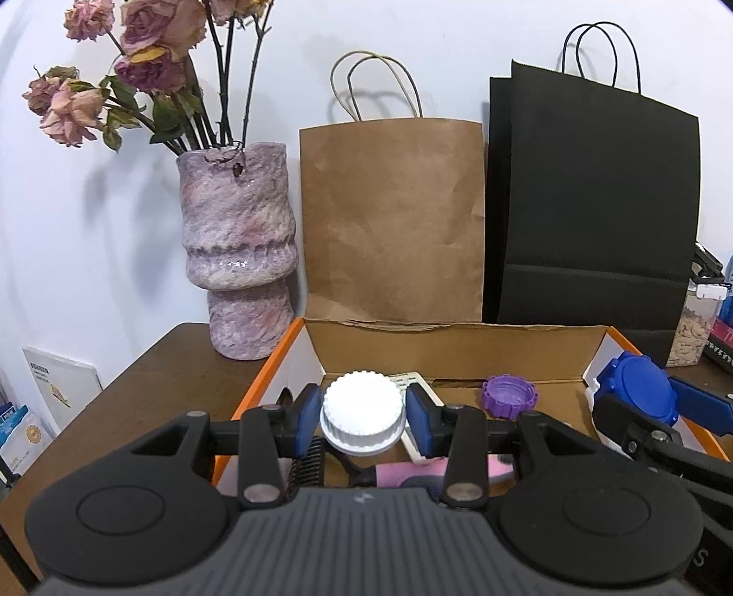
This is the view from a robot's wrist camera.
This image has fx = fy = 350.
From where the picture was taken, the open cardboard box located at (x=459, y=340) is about 32.8 cm away.
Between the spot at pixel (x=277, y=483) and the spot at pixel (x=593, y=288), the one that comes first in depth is the spot at pixel (x=277, y=483).
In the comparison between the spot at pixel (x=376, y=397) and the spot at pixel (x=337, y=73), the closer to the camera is the spot at pixel (x=376, y=397).
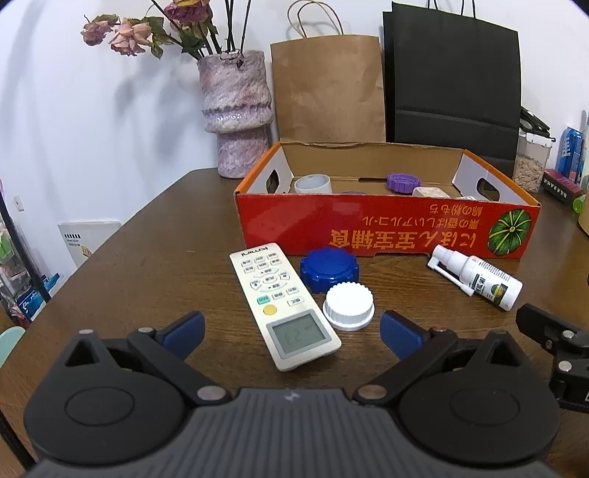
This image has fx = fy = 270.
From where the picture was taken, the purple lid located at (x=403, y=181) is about 39.0 cm away.
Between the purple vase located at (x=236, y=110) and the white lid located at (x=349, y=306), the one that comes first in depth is the white lid.
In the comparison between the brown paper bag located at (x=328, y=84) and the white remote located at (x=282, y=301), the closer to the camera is the white remote.
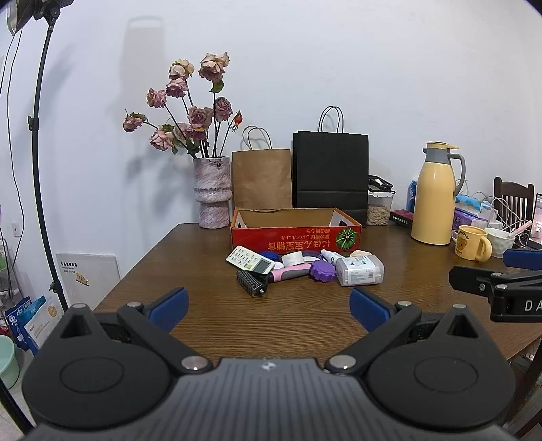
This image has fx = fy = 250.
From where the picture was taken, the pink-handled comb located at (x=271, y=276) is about 48.1 cm away.
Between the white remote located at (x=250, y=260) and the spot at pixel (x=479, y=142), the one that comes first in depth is the white remote located at (x=250, y=260).
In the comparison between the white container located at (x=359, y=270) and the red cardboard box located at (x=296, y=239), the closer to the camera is the white container.
